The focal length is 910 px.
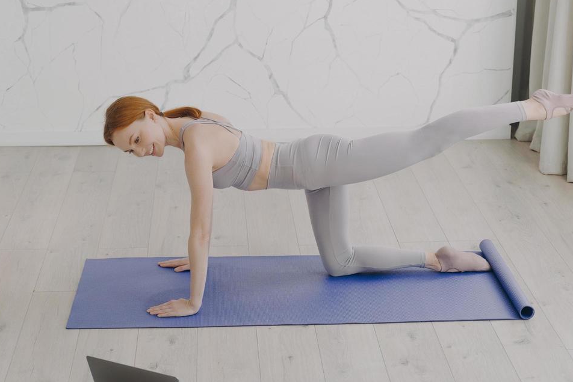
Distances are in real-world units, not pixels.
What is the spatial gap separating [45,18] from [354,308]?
1987 millimetres

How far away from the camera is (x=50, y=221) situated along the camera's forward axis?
338cm

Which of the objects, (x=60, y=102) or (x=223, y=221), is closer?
(x=223, y=221)

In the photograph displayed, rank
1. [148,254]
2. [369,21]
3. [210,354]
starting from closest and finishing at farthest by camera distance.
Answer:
[210,354] → [148,254] → [369,21]

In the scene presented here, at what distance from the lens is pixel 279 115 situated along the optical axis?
13.4 feet

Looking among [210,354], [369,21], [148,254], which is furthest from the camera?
[369,21]

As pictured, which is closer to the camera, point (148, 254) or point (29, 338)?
point (29, 338)

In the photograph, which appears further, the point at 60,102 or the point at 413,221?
the point at 60,102

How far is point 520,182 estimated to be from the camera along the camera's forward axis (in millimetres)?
3755

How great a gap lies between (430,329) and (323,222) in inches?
18.1

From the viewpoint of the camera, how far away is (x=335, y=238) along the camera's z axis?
9.42ft

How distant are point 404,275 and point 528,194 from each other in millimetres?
890

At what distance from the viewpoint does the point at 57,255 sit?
10.3 feet

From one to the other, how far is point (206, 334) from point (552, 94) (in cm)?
123

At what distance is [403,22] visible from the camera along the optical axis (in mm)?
3971

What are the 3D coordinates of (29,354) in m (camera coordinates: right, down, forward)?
(-0.73, 0.47, 2.58)

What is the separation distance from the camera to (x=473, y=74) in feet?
13.4

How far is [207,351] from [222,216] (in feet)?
3.04

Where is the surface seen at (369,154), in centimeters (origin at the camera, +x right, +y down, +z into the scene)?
(24, -11, 266)

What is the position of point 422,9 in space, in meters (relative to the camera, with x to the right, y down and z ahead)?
(0.59, -0.79, 3.96)

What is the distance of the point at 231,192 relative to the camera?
365 centimetres

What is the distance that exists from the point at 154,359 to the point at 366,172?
0.81 meters

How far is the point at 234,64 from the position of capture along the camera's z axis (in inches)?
157
